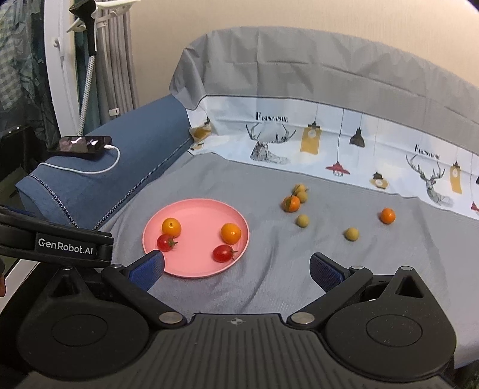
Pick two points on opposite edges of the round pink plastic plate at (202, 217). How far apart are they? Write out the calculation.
Real span: about 19.8 cm
Edge pixels: (142, 238), (249, 238)
Span in the image = 249 - 142 = 107 px
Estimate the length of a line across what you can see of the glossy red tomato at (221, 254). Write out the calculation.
Real span: about 3.5 cm
Edge pixels: (216, 260), (230, 246)
Span in the image = sqrt((230 - 216)^2 + (260 - 246)^2) = 20 px
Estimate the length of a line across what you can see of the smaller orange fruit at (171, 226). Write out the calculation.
Real span: about 3.8 cm
Edge pixels: (162, 223), (181, 230)
Span in the image = sqrt((181 - 162)^2 + (230 - 223)^2) = 20 px
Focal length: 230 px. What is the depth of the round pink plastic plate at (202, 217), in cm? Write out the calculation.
Depth = focal length * real span / span in the image = 230 * 19.8 / 107 = 42.6 cm
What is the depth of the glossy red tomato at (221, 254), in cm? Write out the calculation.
Depth = focal length * real span / span in the image = 230 * 3.5 / 20 = 40.2 cm
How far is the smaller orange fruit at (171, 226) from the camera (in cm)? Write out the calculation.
Depth = focal length * real span / span in the image = 230 * 3.8 / 20 = 43.7 cm
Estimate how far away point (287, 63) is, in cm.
62.4
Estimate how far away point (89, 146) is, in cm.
38.1
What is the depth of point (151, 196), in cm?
50.5
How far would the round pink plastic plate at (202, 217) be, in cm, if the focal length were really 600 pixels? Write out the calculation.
Depth = focal length * real span / span in the image = 600 * 19.8 / 107 = 111.0 cm
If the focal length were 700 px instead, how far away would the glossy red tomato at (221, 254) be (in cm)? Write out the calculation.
Depth = focal length * real span / span in the image = 700 * 3.5 / 20 = 122.5 cm
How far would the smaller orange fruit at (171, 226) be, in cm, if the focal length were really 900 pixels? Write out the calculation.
Depth = focal length * real span / span in the image = 900 * 3.8 / 20 = 171.0 cm
